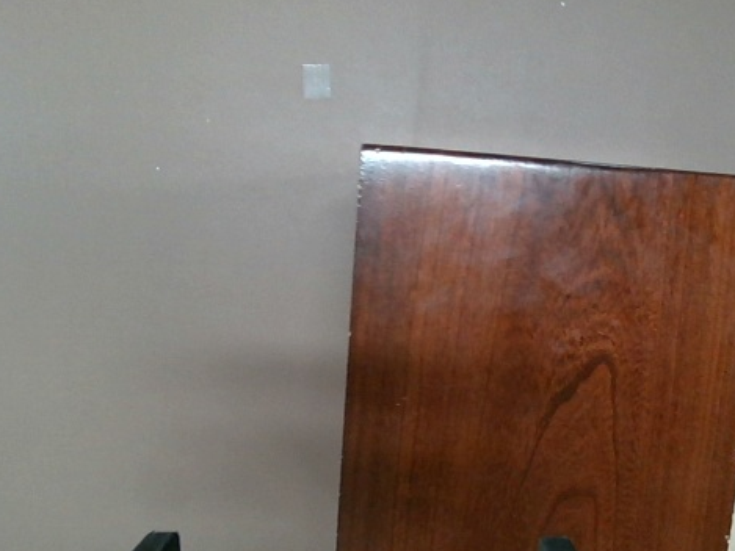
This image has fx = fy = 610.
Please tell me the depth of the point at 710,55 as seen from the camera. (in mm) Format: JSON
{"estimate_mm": 546}

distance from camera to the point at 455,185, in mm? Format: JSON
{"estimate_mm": 361}

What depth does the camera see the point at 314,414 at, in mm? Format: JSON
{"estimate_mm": 591}

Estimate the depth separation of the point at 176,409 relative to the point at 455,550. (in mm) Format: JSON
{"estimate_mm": 218}

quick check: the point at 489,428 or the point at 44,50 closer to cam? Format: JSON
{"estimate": "point at 489,428"}

